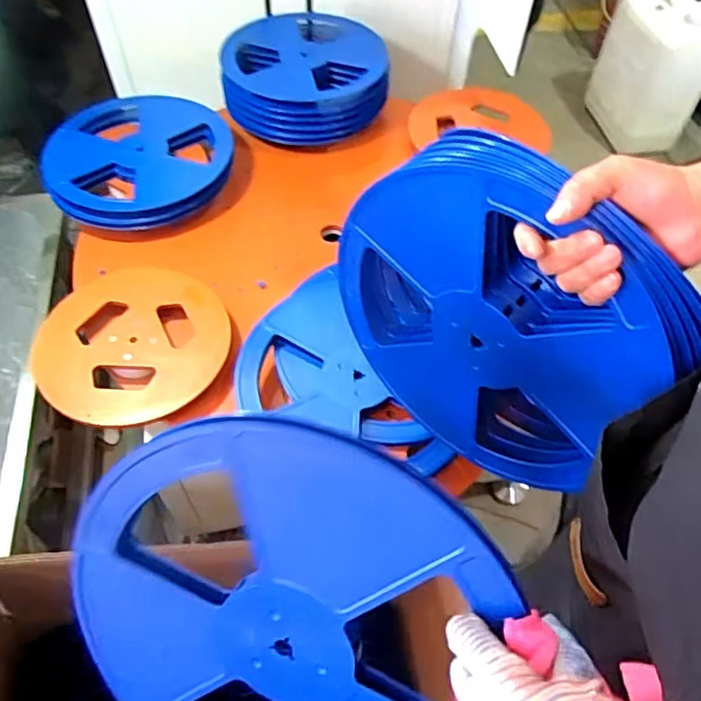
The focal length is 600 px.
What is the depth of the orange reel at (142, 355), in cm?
87.0
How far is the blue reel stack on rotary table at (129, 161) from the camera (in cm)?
108.0
